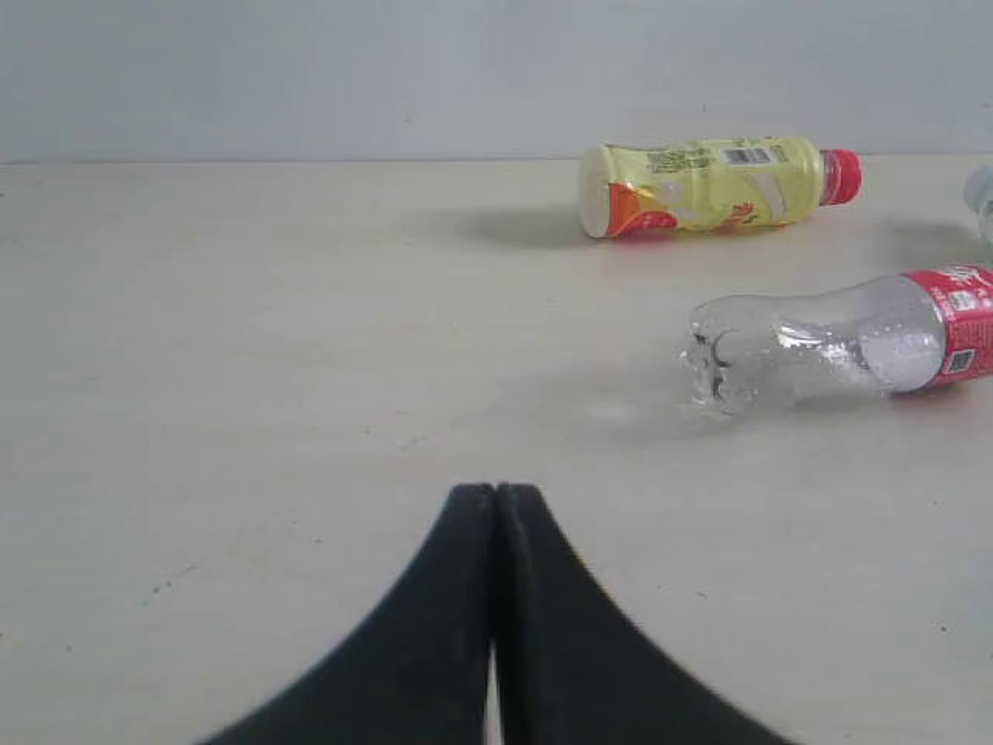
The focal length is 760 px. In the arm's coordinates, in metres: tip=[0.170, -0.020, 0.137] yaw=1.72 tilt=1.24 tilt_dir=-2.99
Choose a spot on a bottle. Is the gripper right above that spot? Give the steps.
Bottle: pixel (702, 185)
Where the gripper would land: below the image
Error right in the image ≈ 0.139 m
Error up in the image ≈ 0.395 m
Image right, in the arm's axes = (cos(yaw), sin(yaw)) = (cos(1.72), sin(1.72)) = (-0.149, 0.989)
Image up, in the arm's axes = (-sin(yaw), cos(yaw)) = (-0.989, -0.149)
Move = error right × image right + error up × image up = 0.139 × (-0.149, 0.989) + 0.395 × (-0.989, -0.149) = (-0.411, 0.079) m
Target = tip + move = (0.170, -0.020) + (-0.411, 0.079) = (-0.241, 0.059) m
Length of the move = √((-0.411)² + 0.079²) = 0.419 m
Lined up (within 0.02 m)? 0.419 ≥ 0.02, so no
